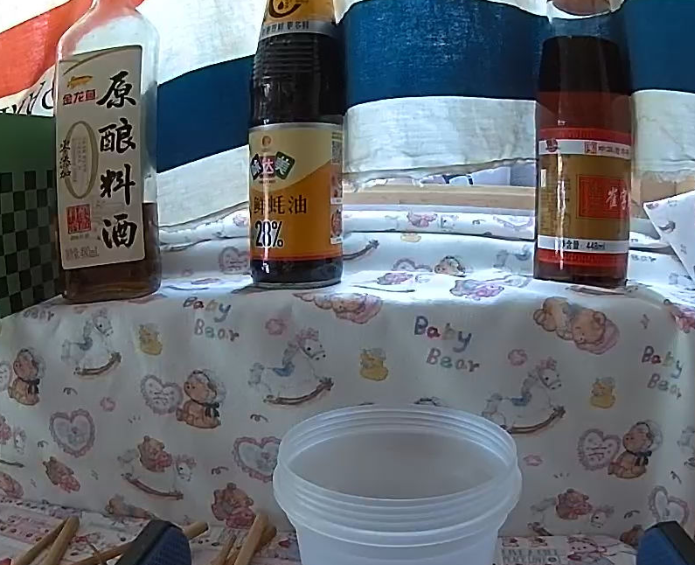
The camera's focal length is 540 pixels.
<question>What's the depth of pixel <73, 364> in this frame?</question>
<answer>Estimated at 312 millimeters.</answer>
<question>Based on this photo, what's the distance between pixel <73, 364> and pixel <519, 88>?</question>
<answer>Somewhere around 334 millimeters.</answer>
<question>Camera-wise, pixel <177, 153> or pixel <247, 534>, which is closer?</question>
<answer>Pixel <247, 534>, it seems.</answer>
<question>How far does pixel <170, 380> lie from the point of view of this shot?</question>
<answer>306 millimeters from the camera.</answer>
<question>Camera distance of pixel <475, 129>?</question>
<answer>Maybe 303 millimeters.</answer>
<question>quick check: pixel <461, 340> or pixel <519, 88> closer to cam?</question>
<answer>Going with pixel <461, 340>.</answer>
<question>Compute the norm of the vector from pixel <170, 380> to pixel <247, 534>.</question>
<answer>~103 millimeters</answer>
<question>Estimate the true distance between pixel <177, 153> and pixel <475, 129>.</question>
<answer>Roughly 206 millimeters in a straight line.</answer>
